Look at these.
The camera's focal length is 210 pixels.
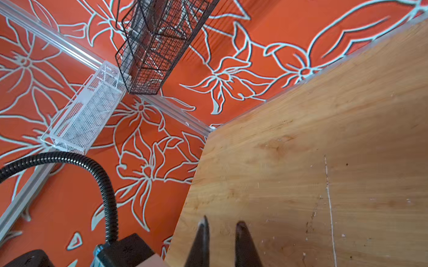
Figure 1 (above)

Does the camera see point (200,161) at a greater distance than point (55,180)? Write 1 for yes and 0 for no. 1
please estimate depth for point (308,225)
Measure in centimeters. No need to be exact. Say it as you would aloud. thirty-one centimetres
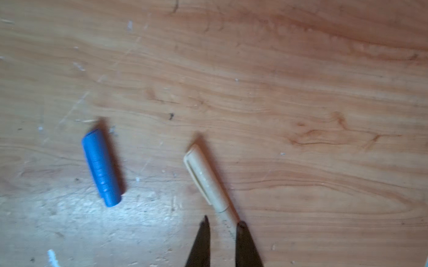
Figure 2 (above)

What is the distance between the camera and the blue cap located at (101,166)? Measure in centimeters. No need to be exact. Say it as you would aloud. sixteen centimetres
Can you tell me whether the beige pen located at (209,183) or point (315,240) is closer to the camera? the beige pen located at (209,183)
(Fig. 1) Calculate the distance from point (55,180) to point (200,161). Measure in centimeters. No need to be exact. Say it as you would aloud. forty-five centimetres
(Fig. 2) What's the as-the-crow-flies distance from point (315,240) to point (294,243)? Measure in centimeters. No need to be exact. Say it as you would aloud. two centimetres
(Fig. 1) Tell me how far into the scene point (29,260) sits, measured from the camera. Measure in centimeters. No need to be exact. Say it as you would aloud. nineteen centimetres
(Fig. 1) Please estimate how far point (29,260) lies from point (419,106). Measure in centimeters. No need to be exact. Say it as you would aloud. forty-five centimetres
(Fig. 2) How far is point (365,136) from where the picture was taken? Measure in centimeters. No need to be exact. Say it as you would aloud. eighteen centimetres
